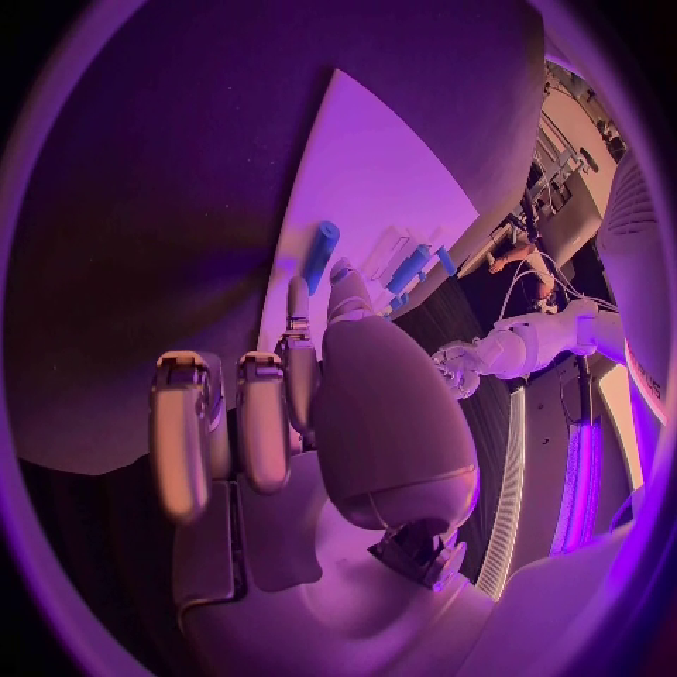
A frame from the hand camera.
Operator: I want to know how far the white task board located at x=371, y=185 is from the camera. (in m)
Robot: ~0.113 metres
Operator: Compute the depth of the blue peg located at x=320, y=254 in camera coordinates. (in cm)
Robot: ~11.9 centimetres
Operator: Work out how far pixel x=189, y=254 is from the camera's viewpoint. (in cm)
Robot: ~7.9 centimetres
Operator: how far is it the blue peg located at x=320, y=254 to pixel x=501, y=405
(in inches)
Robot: ~118.1 inches
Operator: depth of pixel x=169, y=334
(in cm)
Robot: ~10.5 centimetres
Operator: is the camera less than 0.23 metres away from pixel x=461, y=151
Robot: Yep
